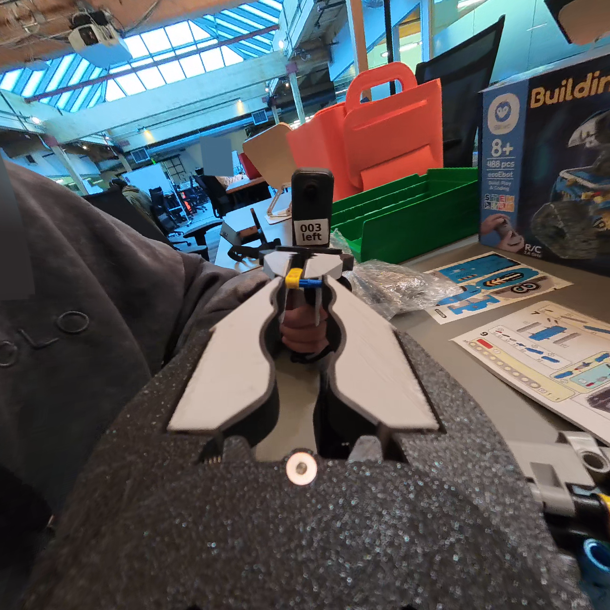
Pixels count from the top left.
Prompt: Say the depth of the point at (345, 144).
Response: The point at (345, 144) sits about 22 in away.

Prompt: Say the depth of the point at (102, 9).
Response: The point at (102, 9) sits about 126 in away.

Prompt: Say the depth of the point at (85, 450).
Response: The point at (85, 450) sits about 10 in away.

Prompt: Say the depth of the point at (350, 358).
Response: The point at (350, 358) sits about 3 in away.

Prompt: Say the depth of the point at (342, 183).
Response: The point at (342, 183) sits about 25 in away.

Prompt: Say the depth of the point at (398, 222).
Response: The point at (398, 222) sits about 17 in away.

